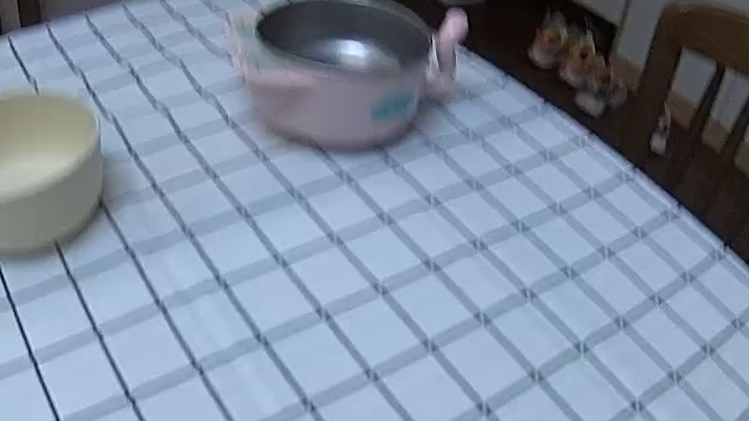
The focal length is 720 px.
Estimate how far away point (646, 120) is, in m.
0.833
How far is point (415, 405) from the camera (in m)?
0.355
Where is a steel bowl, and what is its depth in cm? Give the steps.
Location: (336, 36)
Endpoints: (256, 34), (433, 39)
Apparent size = √((433 − 256)² + (39 − 34)²) = 177 px
True size ≈ 12.5 cm
Depth = focal length × true size / apparent size = 720 × 12.5 / 177 = 50.8 cm
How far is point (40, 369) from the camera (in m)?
0.360
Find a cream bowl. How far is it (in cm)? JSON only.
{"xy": [34, 148], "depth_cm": 45.9}
